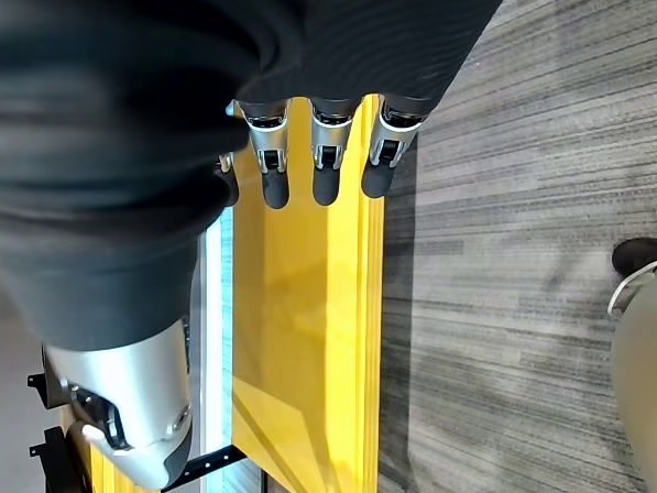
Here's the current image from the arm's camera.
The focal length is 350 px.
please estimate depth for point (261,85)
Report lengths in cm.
8.4 cm
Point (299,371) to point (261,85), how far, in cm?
64.0 cm
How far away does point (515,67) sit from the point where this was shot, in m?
0.570 m
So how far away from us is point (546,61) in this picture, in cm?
54.3 cm
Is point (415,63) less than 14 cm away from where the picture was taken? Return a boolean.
true
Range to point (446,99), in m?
0.642 m
